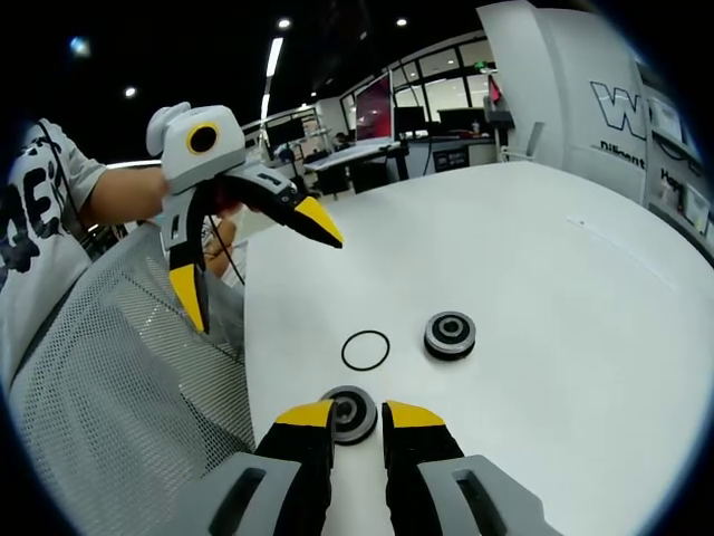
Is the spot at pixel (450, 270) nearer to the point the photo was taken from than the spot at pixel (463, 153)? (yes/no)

Yes.

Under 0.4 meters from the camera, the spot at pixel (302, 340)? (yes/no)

Yes.

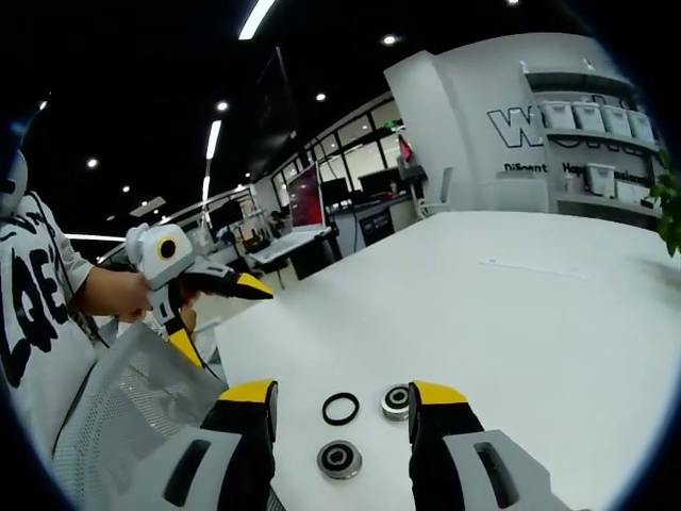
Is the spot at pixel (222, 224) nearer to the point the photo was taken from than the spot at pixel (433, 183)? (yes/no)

No.

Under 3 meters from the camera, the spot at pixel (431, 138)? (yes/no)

Yes.

